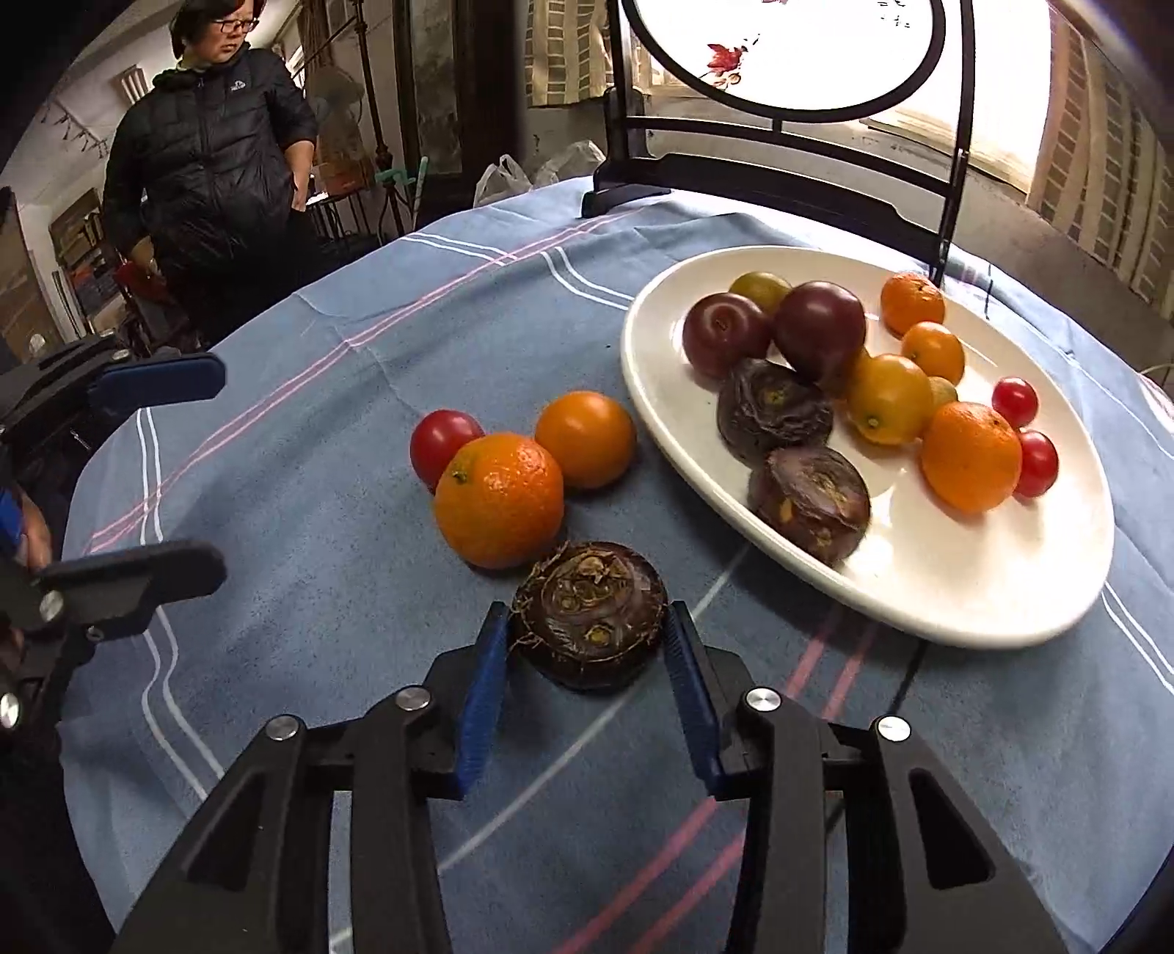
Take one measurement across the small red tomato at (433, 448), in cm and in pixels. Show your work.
Real span ≈ 2.8 cm
Endpoints: (414, 469), (465, 414)
Span in the image = √((465 - 414)² + (469 - 414)²) = 75 px
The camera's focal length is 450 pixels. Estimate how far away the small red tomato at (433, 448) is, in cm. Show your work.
Depth = focal length · real span / span in the image = 450 · 2.8 / 75 = 16.8 cm
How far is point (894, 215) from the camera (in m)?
0.266
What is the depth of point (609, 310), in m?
0.249
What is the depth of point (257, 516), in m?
0.164
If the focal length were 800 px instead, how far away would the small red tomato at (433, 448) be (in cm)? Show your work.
Depth = focal length · real span / span in the image = 800 · 2.8 / 75 = 29.9 cm
